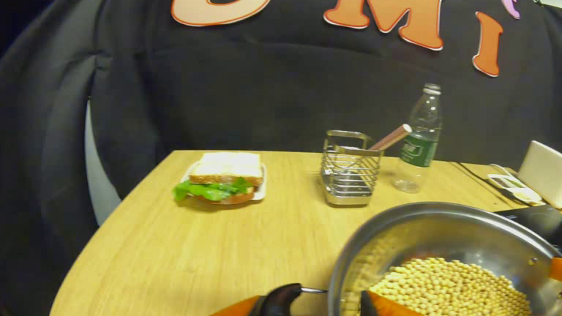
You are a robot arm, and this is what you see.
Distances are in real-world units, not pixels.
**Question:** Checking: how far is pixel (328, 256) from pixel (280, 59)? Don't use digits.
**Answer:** Fifty-two centimetres.

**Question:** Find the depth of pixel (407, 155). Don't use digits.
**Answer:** Thirty-nine centimetres.

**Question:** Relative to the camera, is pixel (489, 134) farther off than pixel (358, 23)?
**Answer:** Yes.

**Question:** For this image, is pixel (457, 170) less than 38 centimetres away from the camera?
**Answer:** No.

